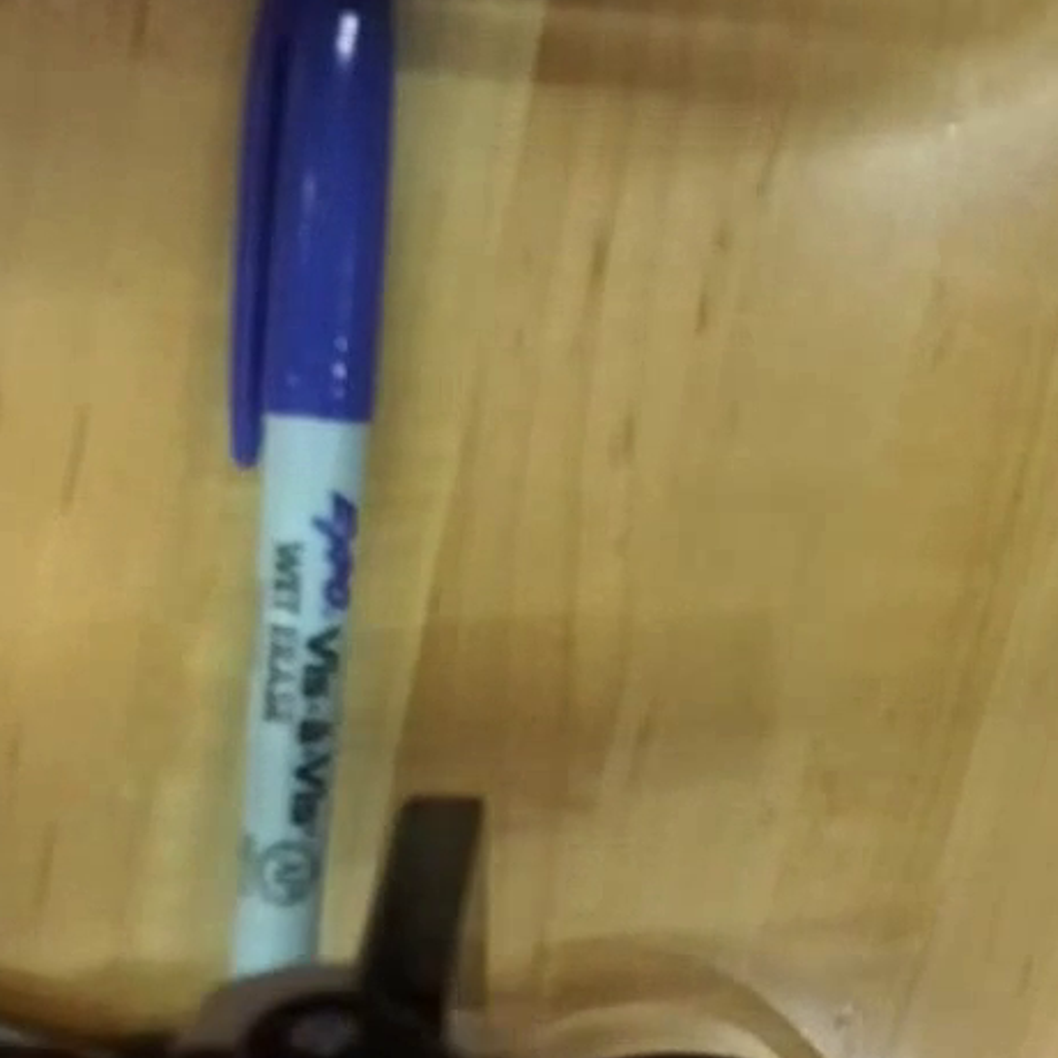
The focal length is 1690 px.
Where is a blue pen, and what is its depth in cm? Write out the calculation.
Position in the image: (320, 95)
Edge pixels: (232, 424), (365, 433)
Size in the image = sqrt((365 - 232)^2 + (433 - 424)^2) = 133 px
Actual size: about 1.4 cm
Depth = focal length * actual size / size in the image = 1690 * 1.4 / 133 = 17.8 cm
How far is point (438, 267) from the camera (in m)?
0.184
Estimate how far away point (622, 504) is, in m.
0.200
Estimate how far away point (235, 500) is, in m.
0.186
